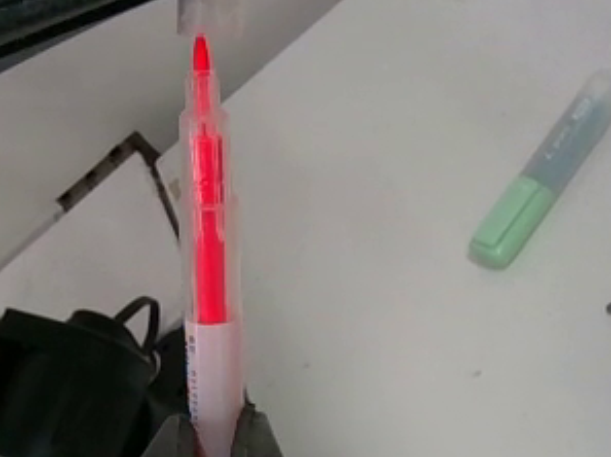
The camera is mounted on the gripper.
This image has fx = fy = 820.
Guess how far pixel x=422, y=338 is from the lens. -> 42 cm
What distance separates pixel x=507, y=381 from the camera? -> 38 cm
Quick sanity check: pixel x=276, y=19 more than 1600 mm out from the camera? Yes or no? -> no
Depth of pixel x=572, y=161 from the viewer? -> 42 cm
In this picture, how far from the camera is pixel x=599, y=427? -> 35 cm
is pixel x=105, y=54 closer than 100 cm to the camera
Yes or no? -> yes
